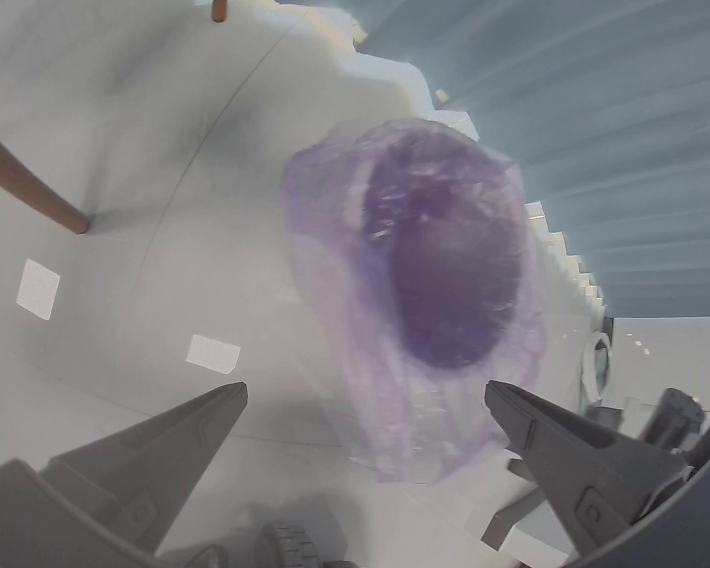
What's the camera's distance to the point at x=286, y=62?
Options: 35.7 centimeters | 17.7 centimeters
35.7 centimeters

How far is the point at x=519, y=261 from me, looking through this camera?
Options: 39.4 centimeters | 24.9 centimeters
24.9 centimeters

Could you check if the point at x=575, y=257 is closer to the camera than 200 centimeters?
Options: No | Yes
Yes

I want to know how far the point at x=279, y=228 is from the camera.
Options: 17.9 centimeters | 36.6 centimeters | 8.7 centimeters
36.6 centimeters

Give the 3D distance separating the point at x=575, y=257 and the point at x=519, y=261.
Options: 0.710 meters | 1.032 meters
1.032 meters

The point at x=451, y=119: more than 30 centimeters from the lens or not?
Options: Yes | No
Yes

